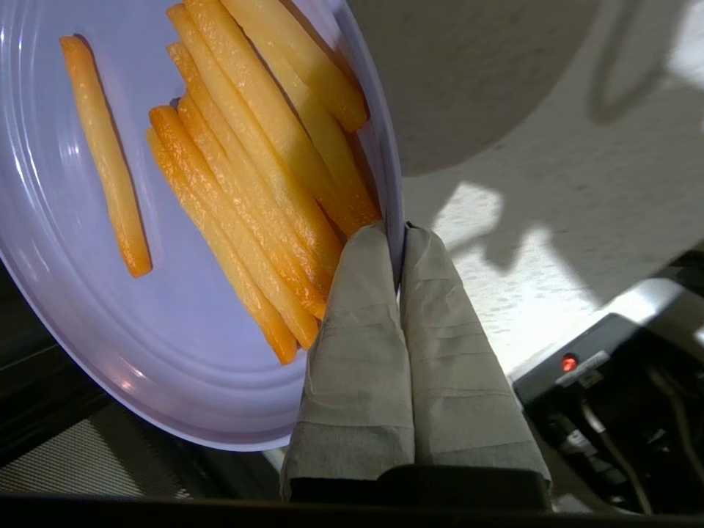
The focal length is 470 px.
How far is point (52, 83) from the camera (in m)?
0.19
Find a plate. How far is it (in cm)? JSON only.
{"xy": [158, 332], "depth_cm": 20.3}
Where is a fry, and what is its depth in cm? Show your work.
Pixel: (80, 63)
Edges: (72, 37), (143, 274)
Apparent size = √((143 − 72)² + (274 − 37)²) = 247 px
True size ≈ 9.4 cm
Depth = focal length × true size ÷ apparent size = 470 × 9.4 ÷ 247 = 17.9 cm
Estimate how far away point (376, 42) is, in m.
0.24
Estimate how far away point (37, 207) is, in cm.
20.4
